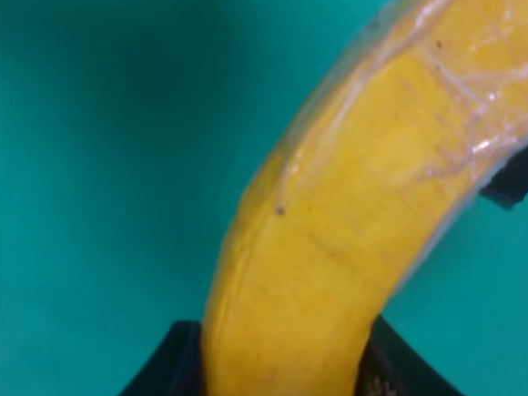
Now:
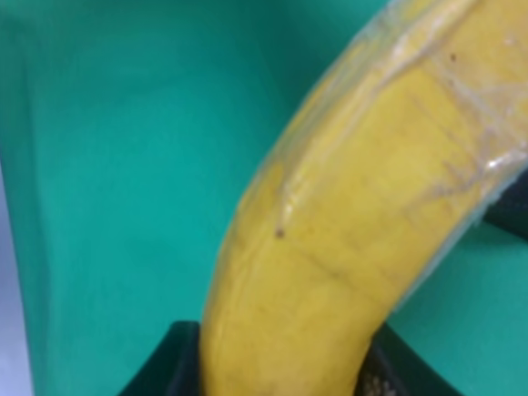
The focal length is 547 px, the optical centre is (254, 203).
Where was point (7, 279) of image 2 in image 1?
out of view
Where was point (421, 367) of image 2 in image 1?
on the gripper
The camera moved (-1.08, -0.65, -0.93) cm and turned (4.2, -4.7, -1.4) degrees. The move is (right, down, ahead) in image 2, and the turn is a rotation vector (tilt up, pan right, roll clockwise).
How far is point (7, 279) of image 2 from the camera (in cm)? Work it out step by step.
Match in image 1: out of view, so can't triangulate
Depth ≈ 26.8 cm
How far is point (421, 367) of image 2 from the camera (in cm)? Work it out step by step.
Match in image 1: it moves with the camera, so can't triangulate
Depth ≈ 9.8 cm
